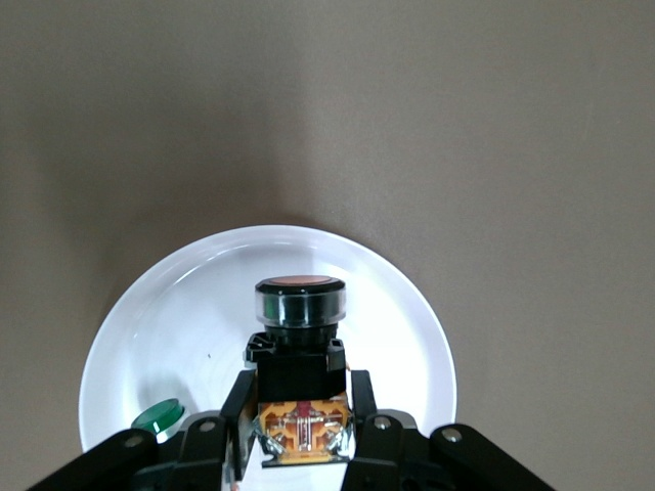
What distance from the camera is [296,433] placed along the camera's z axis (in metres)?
0.14

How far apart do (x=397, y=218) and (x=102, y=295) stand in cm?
15.5

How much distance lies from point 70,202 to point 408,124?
0.569ft

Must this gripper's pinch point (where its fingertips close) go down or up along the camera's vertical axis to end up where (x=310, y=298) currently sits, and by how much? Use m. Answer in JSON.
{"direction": "up", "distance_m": 0.042}

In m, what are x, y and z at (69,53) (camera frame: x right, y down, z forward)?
(-0.123, -0.091, 0.185)

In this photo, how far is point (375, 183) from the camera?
20.7 centimetres

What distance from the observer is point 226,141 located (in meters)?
0.20

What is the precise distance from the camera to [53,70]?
18.5 centimetres

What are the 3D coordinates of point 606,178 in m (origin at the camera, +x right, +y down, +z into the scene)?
(0.155, -0.039, 0.221)

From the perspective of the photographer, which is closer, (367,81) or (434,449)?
(434,449)

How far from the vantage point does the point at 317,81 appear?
19.9 cm

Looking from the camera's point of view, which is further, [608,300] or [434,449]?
[608,300]

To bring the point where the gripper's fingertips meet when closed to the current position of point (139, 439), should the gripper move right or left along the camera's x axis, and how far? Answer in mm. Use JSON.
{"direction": "left", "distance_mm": 42}

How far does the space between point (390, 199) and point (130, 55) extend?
5.72 inches

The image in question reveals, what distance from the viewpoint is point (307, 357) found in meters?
0.14

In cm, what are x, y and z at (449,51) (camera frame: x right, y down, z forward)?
(6.2, -10.2, 20.4)

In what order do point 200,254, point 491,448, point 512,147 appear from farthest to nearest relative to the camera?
point 512,147
point 200,254
point 491,448

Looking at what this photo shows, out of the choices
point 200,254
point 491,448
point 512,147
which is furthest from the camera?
point 512,147

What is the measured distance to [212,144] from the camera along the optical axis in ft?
0.64

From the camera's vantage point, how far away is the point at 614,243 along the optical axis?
225mm

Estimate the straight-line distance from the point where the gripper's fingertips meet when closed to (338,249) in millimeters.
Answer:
69

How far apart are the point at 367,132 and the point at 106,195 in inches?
5.27

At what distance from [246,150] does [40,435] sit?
17.9cm

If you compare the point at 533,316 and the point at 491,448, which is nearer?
the point at 491,448

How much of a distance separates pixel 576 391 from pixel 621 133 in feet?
0.49

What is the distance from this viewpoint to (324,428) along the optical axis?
0.464 feet

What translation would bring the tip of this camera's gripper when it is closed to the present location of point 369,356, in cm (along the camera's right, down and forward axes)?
(3.2, -0.2, 4.5)
